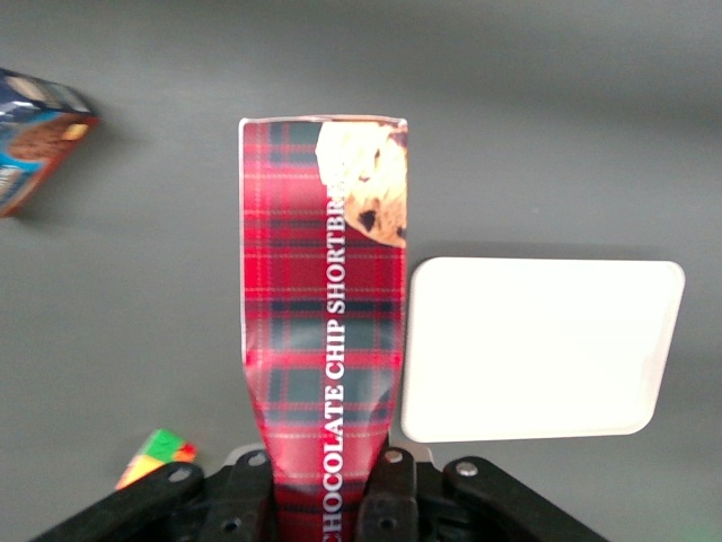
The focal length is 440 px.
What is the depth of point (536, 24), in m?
0.505
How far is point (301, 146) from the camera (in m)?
0.097
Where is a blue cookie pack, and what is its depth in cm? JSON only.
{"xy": [34, 129], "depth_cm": 38.1}
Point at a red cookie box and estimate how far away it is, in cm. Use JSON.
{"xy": [325, 328], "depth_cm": 9.8}
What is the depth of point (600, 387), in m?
0.646
